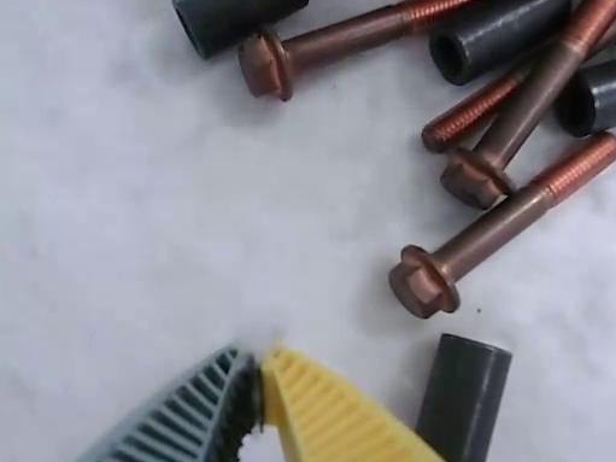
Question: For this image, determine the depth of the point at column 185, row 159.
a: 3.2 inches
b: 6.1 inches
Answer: b

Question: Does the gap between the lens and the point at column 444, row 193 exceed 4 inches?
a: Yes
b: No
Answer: a

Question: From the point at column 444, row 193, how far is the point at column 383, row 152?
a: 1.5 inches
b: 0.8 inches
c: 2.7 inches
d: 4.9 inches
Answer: b

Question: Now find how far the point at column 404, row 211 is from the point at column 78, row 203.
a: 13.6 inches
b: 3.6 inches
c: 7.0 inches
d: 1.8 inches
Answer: b

